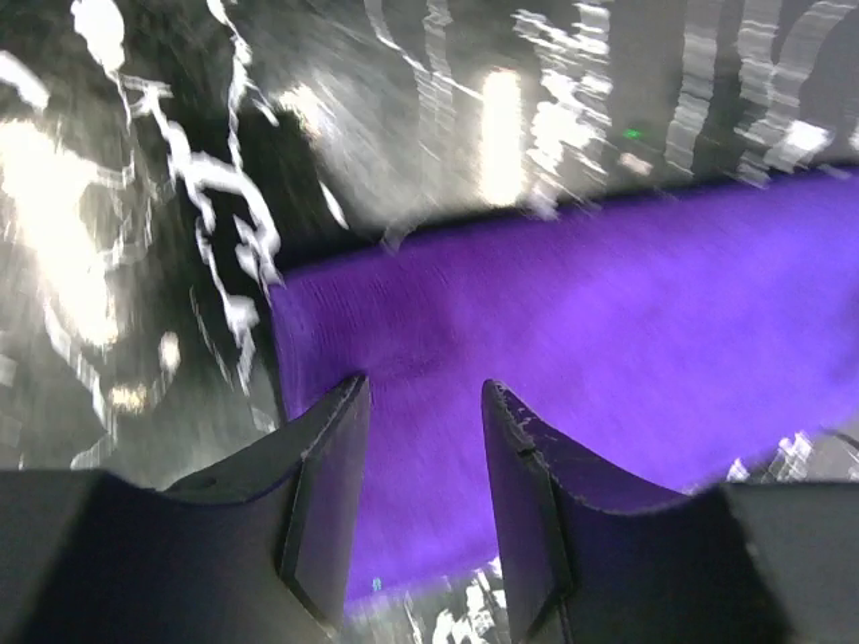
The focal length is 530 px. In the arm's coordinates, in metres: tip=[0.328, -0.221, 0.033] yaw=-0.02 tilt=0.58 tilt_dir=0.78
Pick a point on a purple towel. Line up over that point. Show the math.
Purple towel: at (605, 309)
Going straight down, the gripper lands at: (412, 378)
Offset right in the picture ≈ 0.068 m
Offset up in the picture ≈ 0.012 m
Picture right, in the arm's axes = (cos(yaw), sin(yaw)) = (cos(-0.02), sin(-0.02)) = (1.000, -0.020)
Picture up, in the arm's axes = (-sin(yaw), cos(yaw)) = (0.020, 1.000)
Move = offset right × picture right + offset up × picture up = 0.068 × (1.000, -0.020) + 0.012 × (0.020, 1.000) = (0.068, 0.011) m
Target = tip + move = (0.328, -0.221) + (0.068, 0.011) = (0.396, -0.210) m
Distance to move = √(0.068² + 0.011²) = 0.069 m
Lined up to begin with (within 0.02 m)? 0.069 ≥ 0.02, so no
